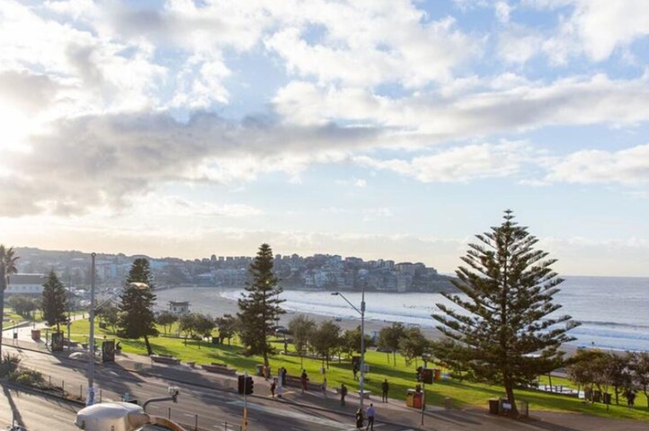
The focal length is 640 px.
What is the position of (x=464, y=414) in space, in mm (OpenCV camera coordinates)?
(7858, 11226, 36276)

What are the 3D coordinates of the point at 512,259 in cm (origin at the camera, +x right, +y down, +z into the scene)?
(1097, 257, 3769)

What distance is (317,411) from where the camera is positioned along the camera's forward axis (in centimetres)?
3584

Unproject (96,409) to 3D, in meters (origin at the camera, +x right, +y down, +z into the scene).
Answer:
(-2.26, 1.92, 6.32)

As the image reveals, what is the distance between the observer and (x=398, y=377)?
2079 inches

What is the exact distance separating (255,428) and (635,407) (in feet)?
82.0

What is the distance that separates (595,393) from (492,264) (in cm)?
1417

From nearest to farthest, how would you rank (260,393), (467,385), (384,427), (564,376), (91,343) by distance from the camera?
(91,343) → (384,427) → (260,393) → (467,385) → (564,376)

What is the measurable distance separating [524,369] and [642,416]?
292 inches

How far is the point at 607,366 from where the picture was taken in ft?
135

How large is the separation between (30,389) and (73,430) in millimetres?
12323

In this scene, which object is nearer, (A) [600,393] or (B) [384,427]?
(B) [384,427]

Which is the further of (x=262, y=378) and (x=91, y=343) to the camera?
(x=262, y=378)

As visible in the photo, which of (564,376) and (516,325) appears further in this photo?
(564,376)

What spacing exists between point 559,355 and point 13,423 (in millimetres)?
28509

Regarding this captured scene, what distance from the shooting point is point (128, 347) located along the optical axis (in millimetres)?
72088

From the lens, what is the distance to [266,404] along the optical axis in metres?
37.6

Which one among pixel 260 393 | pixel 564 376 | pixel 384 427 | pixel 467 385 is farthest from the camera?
pixel 564 376

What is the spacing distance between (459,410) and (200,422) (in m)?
15.2

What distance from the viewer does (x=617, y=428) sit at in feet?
108

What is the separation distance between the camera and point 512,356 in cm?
3663

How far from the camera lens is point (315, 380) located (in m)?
48.0

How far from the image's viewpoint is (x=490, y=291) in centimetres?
3797
